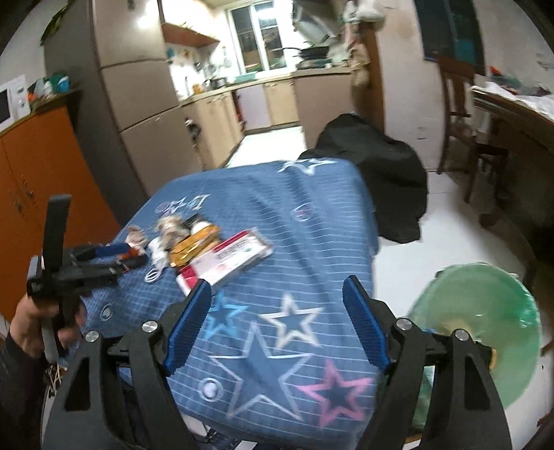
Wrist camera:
[request] Compared with the red-and-white flat packet at pixel 227,261, is the table at pixel 326,220 closer to the camera? Yes or no?
[reply] no
[request] Compared with the spot at 141,66, is the yellow-gold wrapper at pixel 194,245 closer to the camera? Yes or no?
[reply] yes
[request] Compared with the spot at 427,304, is the spot at 242,393 closer to the camera? Yes or no?
[reply] yes
